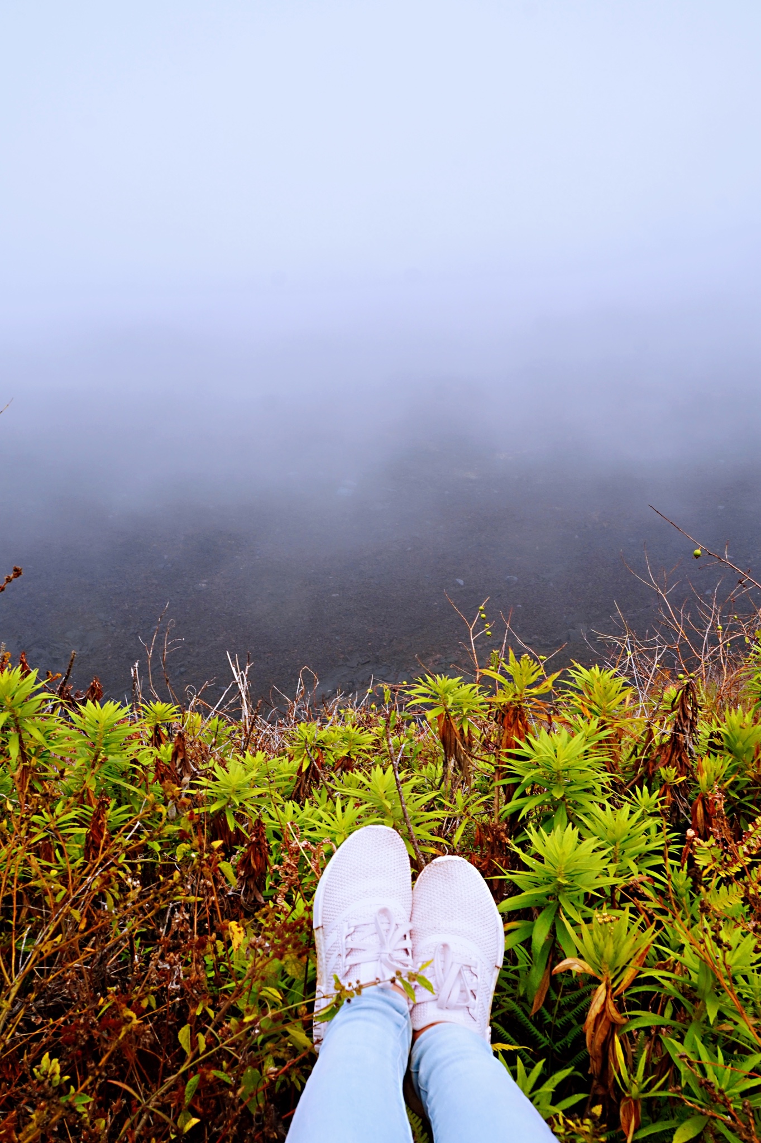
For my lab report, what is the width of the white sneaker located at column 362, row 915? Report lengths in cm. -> 9.4
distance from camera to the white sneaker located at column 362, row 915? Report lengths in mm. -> 717
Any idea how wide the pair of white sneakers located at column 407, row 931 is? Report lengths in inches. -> 7.8
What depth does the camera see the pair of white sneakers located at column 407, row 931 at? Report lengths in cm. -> 73.2
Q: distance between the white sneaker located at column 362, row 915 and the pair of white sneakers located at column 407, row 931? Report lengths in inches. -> 2.0
